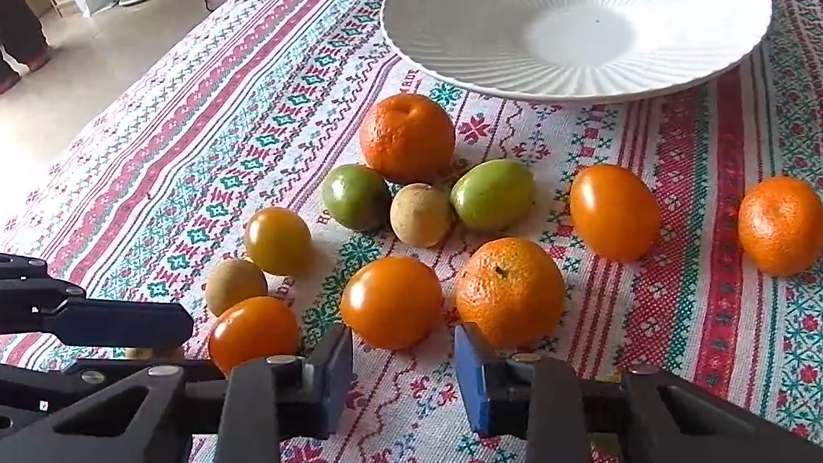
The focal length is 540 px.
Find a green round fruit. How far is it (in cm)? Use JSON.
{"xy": [356, 194], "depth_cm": 22.0}
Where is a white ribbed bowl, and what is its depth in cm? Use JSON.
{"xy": [564, 5], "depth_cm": 30.0}
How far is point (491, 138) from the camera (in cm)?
25.2
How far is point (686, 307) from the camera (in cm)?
17.2
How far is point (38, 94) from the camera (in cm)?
135.9
